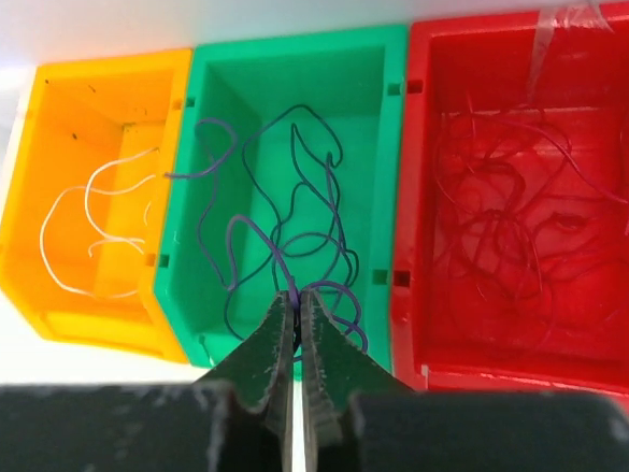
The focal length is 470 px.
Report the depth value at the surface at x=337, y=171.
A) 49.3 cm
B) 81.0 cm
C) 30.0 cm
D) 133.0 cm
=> C
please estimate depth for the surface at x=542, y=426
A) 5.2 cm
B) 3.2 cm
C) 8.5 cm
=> B
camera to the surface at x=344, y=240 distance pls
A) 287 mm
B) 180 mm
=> A
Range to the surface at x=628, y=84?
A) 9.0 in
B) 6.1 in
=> A
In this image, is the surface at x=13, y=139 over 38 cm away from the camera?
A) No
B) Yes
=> A
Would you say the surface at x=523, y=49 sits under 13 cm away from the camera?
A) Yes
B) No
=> B
